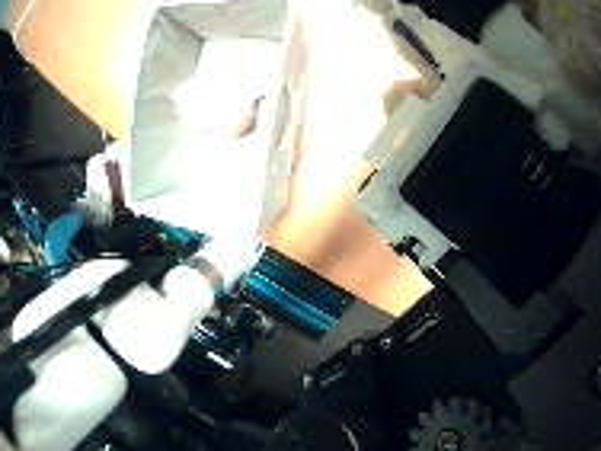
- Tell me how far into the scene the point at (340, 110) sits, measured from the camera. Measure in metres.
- Approximately 0.393 m.
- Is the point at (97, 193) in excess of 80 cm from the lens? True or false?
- true
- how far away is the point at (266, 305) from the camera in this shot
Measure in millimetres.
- The depth is 586 mm.
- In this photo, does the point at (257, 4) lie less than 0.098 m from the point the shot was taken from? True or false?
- false
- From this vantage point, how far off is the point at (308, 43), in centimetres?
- 36.2 cm or so.
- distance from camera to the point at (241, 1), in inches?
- That's 9.1 in.
